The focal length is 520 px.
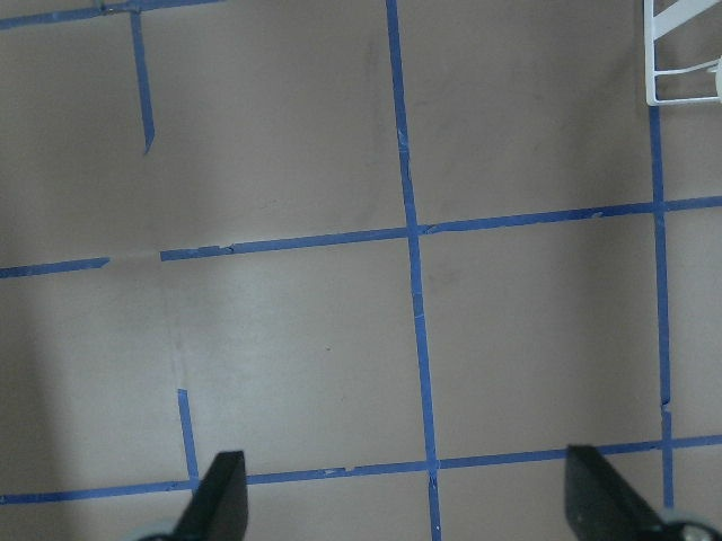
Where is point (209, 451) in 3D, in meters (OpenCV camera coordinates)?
(-0.158, 0.186, 0.539)

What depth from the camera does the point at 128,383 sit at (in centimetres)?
53.4

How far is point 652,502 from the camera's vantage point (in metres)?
0.533

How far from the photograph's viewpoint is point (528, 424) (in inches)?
20.79

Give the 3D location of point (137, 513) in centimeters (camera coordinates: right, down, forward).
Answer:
(-23.7, 25.5, 54.8)

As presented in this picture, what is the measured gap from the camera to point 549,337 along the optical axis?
51.8cm

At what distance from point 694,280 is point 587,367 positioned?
0.133 meters

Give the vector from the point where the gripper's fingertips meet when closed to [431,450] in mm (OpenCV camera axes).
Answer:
(57, 125, 373)

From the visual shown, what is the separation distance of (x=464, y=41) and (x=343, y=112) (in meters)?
0.130

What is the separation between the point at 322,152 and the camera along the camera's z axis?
0.505 m

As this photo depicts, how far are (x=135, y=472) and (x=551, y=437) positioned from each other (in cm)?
42.7

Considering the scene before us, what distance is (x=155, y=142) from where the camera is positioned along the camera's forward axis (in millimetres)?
508

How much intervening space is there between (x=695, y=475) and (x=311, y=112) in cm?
52.9

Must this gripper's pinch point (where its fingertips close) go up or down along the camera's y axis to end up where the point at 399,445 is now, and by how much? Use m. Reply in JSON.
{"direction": "down", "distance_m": 0.121}

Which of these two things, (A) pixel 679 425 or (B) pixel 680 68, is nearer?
(B) pixel 680 68

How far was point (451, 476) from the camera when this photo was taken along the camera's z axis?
53.5cm

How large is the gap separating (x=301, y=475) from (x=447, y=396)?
17.0 cm

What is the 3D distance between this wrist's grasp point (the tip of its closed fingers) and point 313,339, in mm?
370

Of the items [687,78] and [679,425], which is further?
[679,425]

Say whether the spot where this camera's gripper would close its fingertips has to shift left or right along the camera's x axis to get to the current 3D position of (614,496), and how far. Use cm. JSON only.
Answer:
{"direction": "right", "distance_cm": 4.4}

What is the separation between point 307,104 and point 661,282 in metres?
0.384

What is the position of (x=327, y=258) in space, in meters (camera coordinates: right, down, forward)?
(-0.035, -0.012, 0.516)

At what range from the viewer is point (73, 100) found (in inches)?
19.92

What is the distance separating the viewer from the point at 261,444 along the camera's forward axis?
1.762 ft
